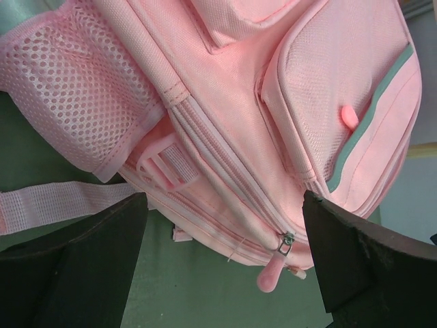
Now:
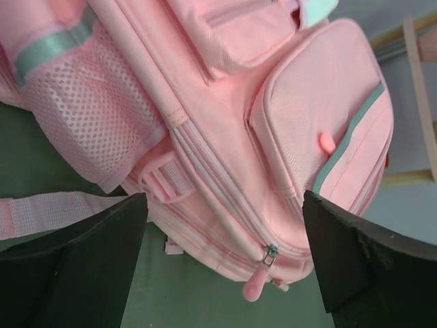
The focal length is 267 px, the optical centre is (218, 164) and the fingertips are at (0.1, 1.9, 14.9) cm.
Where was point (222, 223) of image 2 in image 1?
[233, 211]
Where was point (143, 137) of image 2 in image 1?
[139, 119]
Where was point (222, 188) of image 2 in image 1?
[231, 174]
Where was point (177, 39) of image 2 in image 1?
out of view
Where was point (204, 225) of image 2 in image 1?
[213, 211]
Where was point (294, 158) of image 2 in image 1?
[314, 137]
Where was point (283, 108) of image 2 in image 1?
[300, 78]
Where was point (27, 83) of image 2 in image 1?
out of view
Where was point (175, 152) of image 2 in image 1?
[175, 135]
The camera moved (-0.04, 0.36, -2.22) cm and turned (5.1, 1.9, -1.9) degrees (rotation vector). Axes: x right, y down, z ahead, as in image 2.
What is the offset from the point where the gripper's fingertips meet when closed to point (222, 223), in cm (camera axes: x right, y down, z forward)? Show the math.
Match in image 1: (233, 211)
Lens distortion: small
With the camera's turn undone = (233, 211) rotated by (-5.1, -1.9, 1.9) degrees = (222, 236)
Shift in y = 236 - 223 = 13 px
Pixels from centre = 236 - 164 = 72 px
Depth = (focal length · move down - pixels from centre · move ahead) / shift = (267 · 0.36 - 72 · (-2.22)) / 13 = (96.12 - (-159.84)) / 13 = 255.96 / 13 = 19.7 cm
Right of the camera = (x - centre x) · depth / focal length = (222 - 218) · 19.7 / 267 = 0.3 cm
Down from the camera = (y - centre y) · depth / focal length = (223 - 164) · 19.7 / 267 = 4.4 cm
From the fingertips = (right, down, depth) - fingertips = (0.3, 4.4, 19.7) - (0.1, 1.9, 14.9) = (0.2, 2.5, 4.8) cm
Between the fingers? no
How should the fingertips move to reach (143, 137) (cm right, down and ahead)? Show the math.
Match in image 1: (139, 119)
Lens distortion: small
With the camera's turn undone = (139, 119) rotated by (-5.1, -1.9, 1.9) degrees = (131, 140)
Shift in x = 131 - 143 = -12 px
Pixels from centre = 131 - 218 = -87 px
Depth = (focal length · move right - pixels from centre · move ahead) / shift = (267 · (-0.04) - (-87) · (-2.22)) / (-12) = (-10.68 - 193.14) / (-12) = -203.82 / (-12) = 17.0 cm
Right of the camera = (x - centre x) · depth / focal length = (143 - 218) · 17.0 / 267 = -4.8 cm
Down from the camera = (y - centre y) · depth / focal length = (137 - 164) · 17.0 / 267 = -1.7 cm
From the fingertips = (right, down, depth) - fingertips = (-4.8, -1.7, 17.0) - (0.1, 1.9, 14.9) = (-4.9, -3.6, 2.1) cm
Between the fingers? no
